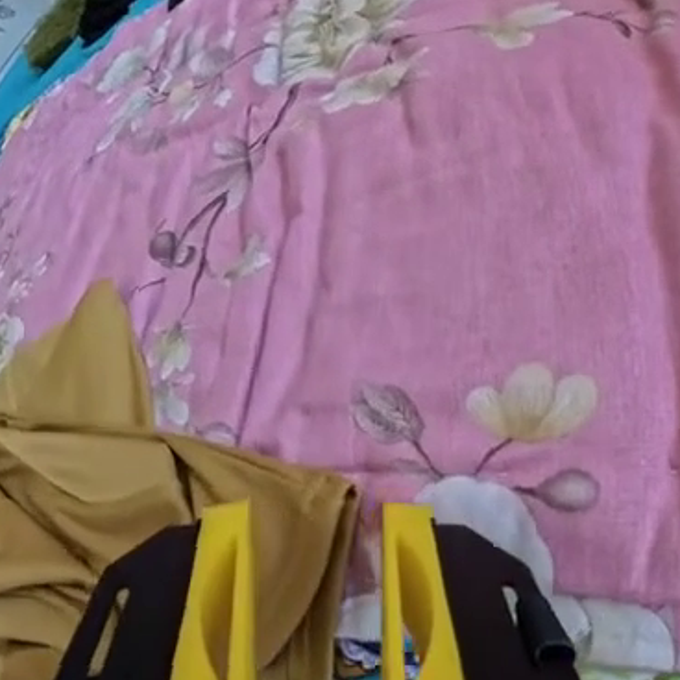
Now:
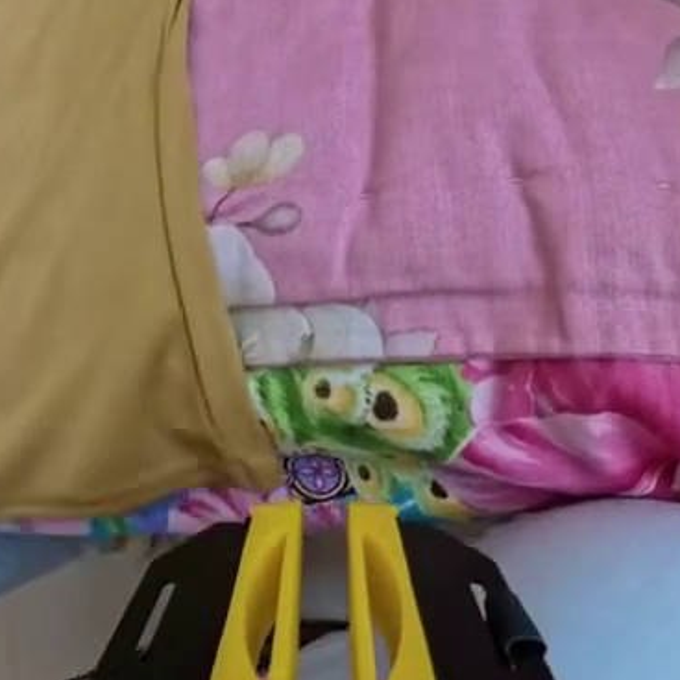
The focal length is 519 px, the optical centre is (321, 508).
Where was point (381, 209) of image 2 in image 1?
out of view
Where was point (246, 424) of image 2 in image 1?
out of view
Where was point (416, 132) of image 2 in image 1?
out of view
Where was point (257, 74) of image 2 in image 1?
[525, 279]
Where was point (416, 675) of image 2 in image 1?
moved
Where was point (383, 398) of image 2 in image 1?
out of view
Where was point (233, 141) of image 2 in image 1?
[507, 372]
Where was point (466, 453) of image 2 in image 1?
out of view
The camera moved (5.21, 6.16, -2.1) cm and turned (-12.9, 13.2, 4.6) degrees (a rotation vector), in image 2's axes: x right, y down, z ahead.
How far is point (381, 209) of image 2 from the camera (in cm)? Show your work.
Same point in image 1: out of view, so can't triangulate
Depth by eye ≈ 16.0 cm
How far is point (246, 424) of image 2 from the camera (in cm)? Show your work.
Same point in image 1: out of view, so can't triangulate
Depth by eye ≈ 20.1 cm
